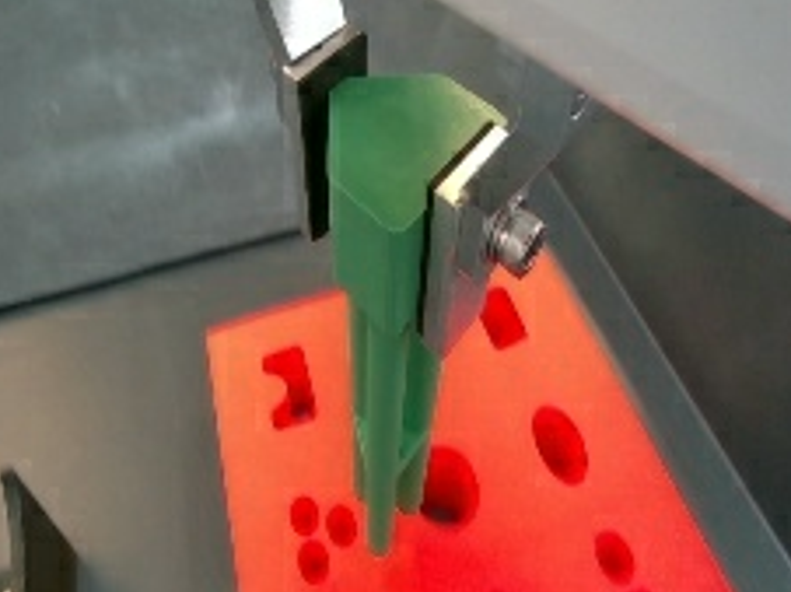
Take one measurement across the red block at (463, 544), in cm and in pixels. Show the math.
Physical size ~ 23.0 cm
Endpoints: (238, 581), (688, 508)
Apparent size = sqrt((688 - 238)**2 + (581 - 508)**2) = 456 px
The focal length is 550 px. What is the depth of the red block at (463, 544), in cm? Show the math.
Distance from the camera = focal length * physical size / apparent size = 550 * 23.0 / 456 = 27.7 cm
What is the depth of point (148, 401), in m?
0.38
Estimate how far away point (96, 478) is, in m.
0.35
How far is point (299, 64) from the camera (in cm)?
12.6
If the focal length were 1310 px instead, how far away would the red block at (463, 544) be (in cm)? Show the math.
Distance from the camera = focal length * physical size / apparent size = 1310 * 23.0 / 456 = 66.1 cm
